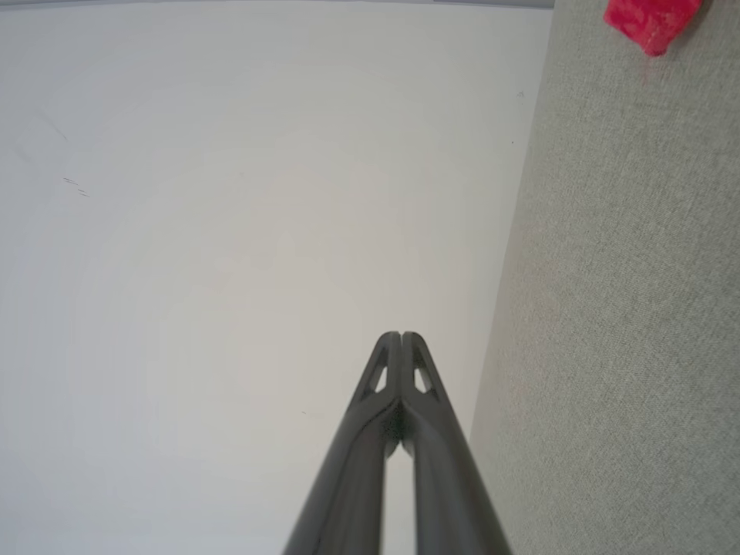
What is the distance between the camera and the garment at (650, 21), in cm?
14.3 centimetres
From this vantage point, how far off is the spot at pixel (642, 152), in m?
0.176 metres
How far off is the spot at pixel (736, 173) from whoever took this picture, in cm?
12.6 centimetres
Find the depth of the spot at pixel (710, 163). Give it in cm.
13.8 centimetres
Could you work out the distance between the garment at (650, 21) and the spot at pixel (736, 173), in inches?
2.8 inches
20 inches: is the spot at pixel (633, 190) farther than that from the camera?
nope
